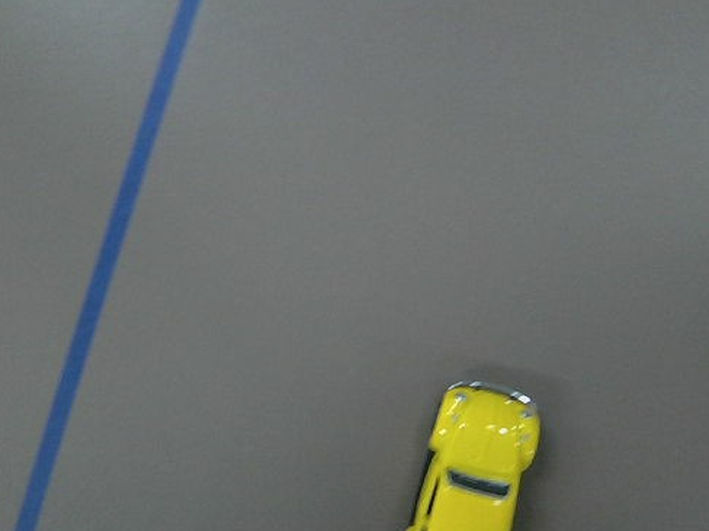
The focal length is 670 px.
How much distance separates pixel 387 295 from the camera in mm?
312

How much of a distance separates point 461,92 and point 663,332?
0.479 feet

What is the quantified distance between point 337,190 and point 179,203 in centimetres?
7.4

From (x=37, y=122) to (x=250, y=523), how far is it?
0.694 ft

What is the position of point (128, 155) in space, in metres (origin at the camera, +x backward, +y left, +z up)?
(-0.318, 0.104, 0.051)

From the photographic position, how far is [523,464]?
0.293 meters

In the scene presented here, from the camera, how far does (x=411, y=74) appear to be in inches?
12.34

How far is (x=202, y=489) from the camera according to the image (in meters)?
0.313

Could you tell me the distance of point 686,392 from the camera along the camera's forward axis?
30.8 cm

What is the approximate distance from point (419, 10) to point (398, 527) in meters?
0.239

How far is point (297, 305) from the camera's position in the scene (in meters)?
0.313

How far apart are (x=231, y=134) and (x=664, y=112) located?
0.200 metres

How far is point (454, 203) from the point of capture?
0.312m

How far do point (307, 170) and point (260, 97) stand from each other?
0.130ft

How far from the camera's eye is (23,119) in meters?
0.321

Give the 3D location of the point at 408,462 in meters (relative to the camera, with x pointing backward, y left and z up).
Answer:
(-0.310, -0.025, -0.092)

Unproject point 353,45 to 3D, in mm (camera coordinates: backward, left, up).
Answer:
(-315, 0, 101)

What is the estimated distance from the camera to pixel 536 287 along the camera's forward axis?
31.1 cm
